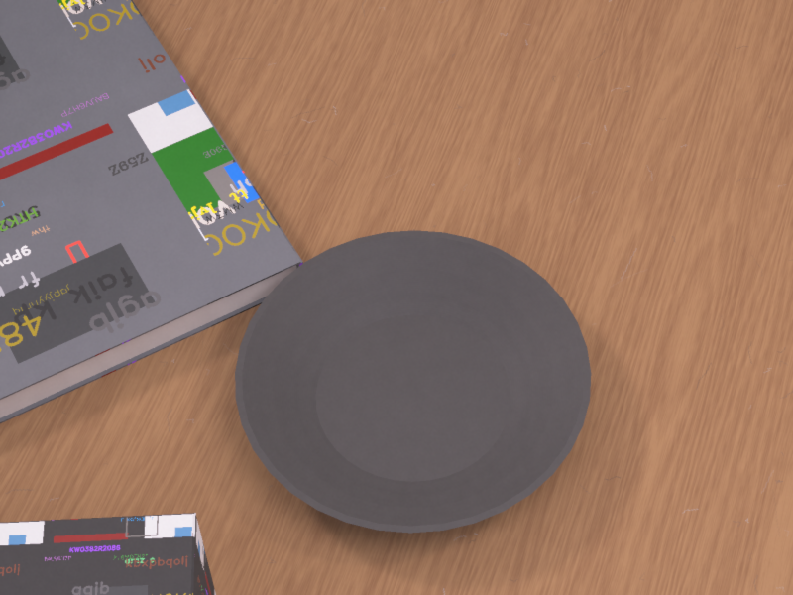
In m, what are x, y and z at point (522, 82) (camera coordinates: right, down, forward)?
(0.061, -0.104, 0.837)

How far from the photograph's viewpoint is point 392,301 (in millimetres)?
756

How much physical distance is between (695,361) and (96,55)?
1.048 ft

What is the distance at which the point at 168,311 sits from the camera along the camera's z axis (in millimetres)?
743

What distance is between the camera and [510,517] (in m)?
0.703

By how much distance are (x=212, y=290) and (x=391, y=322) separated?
0.079 metres

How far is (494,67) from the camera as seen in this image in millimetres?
843

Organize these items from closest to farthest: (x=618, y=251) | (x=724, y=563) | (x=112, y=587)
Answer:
1. (x=112, y=587)
2. (x=724, y=563)
3. (x=618, y=251)

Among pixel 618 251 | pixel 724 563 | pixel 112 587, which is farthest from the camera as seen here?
pixel 618 251

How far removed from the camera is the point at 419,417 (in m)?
0.726

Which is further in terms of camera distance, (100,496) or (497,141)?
(497,141)

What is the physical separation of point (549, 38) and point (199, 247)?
21.4 centimetres

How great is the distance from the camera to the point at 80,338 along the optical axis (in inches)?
28.99

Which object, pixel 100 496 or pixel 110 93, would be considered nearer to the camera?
pixel 100 496

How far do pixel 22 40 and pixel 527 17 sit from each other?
0.813 feet

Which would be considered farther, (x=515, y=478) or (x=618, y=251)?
(x=618, y=251)

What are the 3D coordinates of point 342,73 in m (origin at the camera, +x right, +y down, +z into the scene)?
(-0.026, -0.109, 0.843)

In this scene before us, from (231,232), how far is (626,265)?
17.7 centimetres

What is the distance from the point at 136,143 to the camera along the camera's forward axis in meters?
0.798

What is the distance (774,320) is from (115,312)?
286mm

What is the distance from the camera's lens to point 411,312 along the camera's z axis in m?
0.756

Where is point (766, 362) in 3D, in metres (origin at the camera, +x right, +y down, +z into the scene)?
(0.159, 0.028, 0.743)

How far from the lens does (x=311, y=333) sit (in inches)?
29.32
